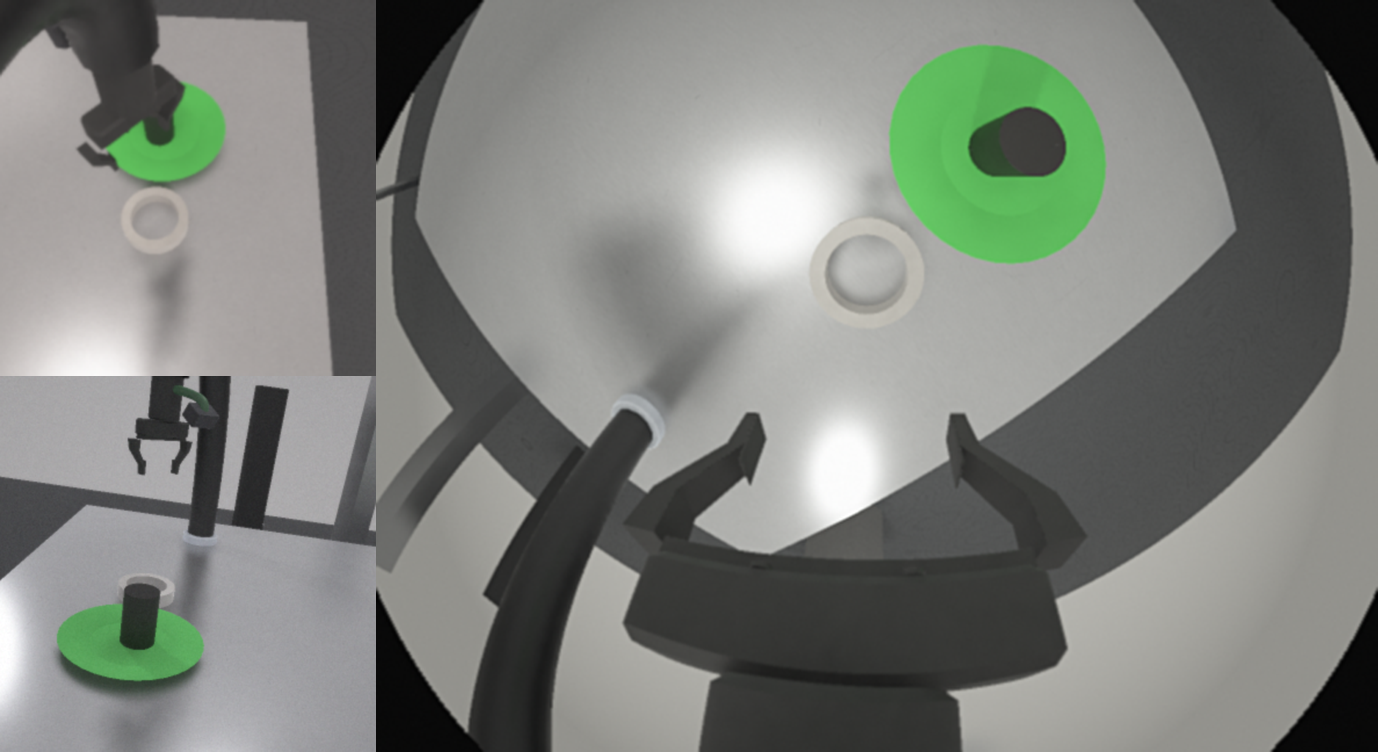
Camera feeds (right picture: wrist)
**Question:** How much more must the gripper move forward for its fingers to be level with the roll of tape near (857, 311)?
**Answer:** 20.9 centimeters

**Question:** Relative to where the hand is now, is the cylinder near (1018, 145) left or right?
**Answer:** Right

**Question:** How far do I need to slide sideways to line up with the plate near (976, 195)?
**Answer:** 9.9 centimeters to the right

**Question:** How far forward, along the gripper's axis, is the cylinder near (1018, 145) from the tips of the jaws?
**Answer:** 14.5 centimeters

